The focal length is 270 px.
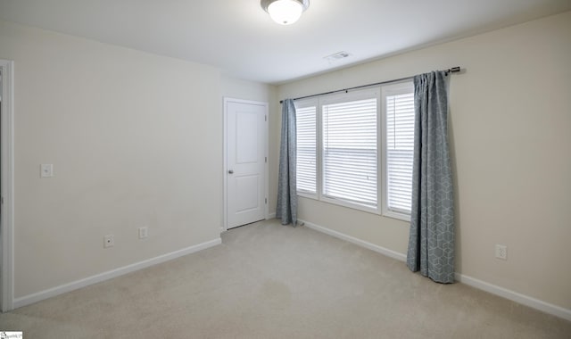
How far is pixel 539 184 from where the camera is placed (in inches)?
91.5

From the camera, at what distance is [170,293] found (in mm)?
2580

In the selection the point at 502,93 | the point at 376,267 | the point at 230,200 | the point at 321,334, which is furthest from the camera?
the point at 230,200

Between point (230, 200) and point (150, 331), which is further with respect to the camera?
point (230, 200)

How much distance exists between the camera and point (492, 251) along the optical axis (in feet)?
8.52

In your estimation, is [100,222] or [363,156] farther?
[363,156]

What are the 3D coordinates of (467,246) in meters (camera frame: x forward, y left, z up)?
(2.74, -1.84, -0.78)

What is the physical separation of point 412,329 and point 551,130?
78.3 inches

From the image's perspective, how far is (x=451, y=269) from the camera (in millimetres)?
2719

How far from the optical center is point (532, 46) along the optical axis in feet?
7.61

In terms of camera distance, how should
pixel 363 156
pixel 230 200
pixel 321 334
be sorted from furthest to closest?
1. pixel 230 200
2. pixel 363 156
3. pixel 321 334

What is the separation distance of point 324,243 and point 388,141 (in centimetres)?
164

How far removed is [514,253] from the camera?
8.11ft

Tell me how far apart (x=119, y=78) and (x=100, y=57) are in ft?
0.80

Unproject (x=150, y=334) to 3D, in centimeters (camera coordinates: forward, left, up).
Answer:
(203, 101, -123)

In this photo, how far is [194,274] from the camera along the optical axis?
296cm

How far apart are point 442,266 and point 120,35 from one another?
390 cm

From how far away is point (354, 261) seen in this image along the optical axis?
10.6 ft

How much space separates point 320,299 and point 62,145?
9.29 ft

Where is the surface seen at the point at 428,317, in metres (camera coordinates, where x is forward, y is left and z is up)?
(2.21, -1.17, -1.20)

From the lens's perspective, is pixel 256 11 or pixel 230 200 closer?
pixel 256 11

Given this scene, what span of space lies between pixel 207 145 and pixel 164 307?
2.01 meters

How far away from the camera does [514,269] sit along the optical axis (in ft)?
8.11
